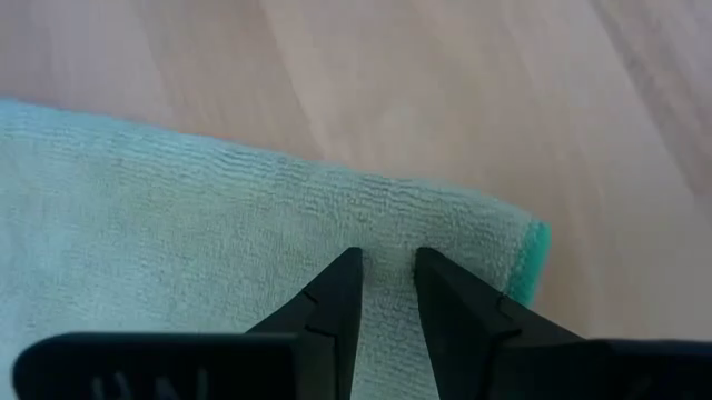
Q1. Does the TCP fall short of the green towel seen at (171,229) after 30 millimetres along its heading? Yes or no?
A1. no

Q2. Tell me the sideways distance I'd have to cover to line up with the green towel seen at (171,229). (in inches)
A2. For the green towel seen at (171,229): 3.0 inches left.

